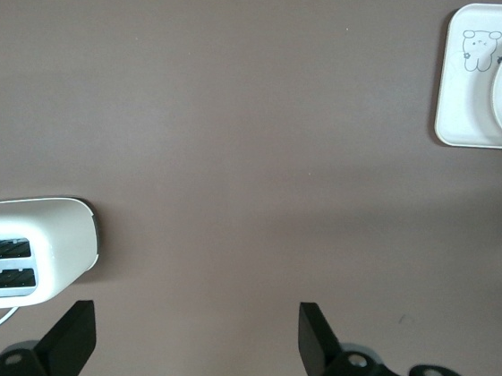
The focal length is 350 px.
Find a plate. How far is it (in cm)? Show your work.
Position in the image: (469, 111)
Edge pixels: (468, 5), (468, 146)
Size in the image = 146 - 5 = 141 px
True size: about 22.1 cm
Distance from the camera = focal length * true size / size in the image = 350 * 22.1 / 141 = 54.9 cm
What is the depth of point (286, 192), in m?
0.599
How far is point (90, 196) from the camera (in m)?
0.610
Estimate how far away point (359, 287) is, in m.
0.616
